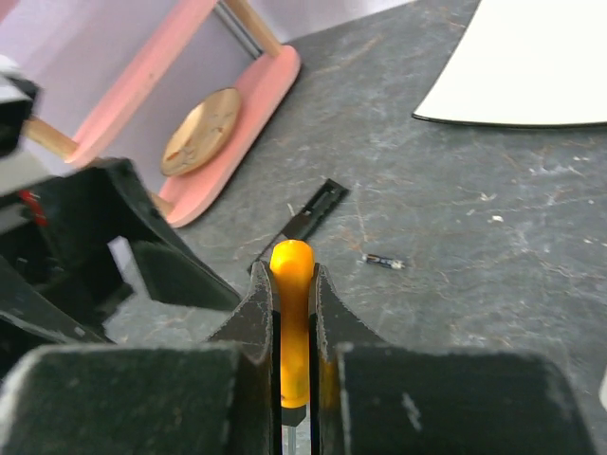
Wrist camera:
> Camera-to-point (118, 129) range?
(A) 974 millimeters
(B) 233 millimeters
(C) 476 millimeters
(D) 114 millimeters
(C)
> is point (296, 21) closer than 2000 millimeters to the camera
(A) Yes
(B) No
(A)
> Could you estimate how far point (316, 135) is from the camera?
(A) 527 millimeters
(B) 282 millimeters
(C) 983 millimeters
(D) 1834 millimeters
(A)
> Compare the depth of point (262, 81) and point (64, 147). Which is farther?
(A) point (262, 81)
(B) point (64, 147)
(A)
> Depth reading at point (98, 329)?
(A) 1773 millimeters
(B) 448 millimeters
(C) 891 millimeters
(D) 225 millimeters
(D)
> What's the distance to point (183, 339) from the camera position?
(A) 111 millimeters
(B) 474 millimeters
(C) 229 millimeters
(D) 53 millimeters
(B)
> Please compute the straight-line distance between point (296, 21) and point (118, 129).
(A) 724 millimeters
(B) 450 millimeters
(B)
